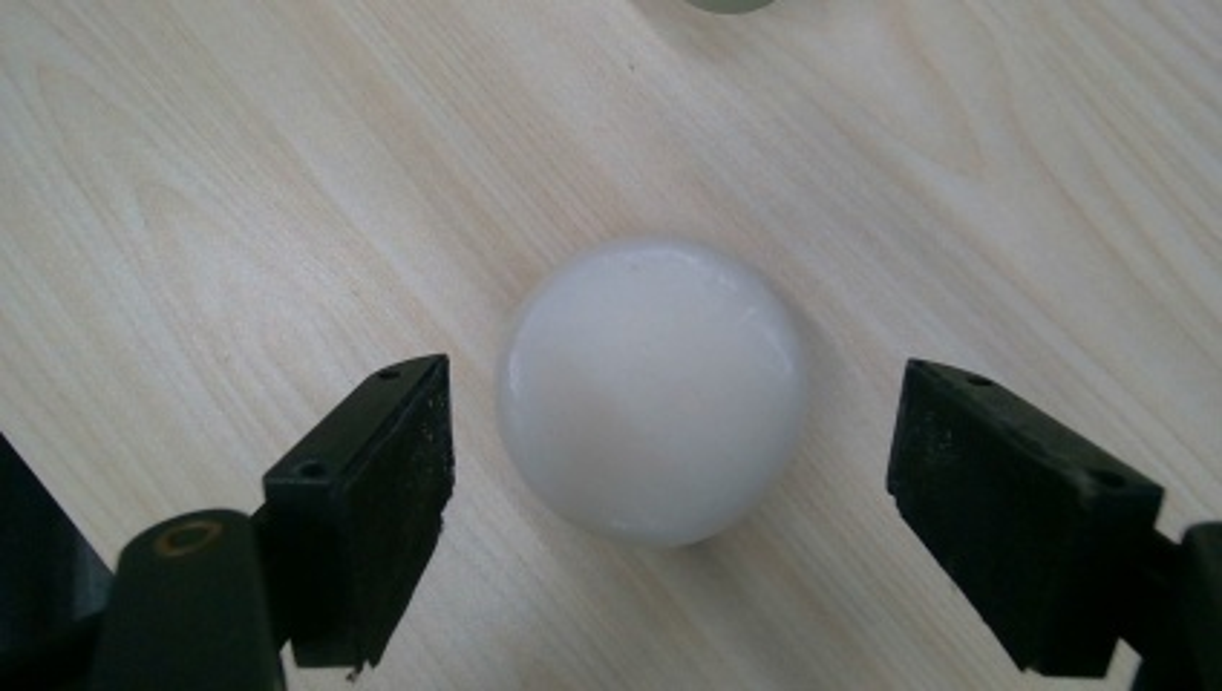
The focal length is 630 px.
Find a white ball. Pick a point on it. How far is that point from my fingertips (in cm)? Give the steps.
Where the fingertips would meet: at (659, 381), depth ≈ 11.2 cm
White ball: at (649, 404), depth ≈ 12.5 cm
Ahead = object depth - fingertip depth = 12.5 - 11.2 = 1.3 cm
Right of the fingertips ≈ -0.1 cm
Down from the fingertips ≈ 0.5 cm
Straight-line distance = √(ahead² + right² + down²) = √(1.3² + (-0.1)² + 0.5²) = 1.4 cm
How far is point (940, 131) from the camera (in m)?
0.162
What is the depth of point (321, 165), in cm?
16.5
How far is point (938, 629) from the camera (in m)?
0.153
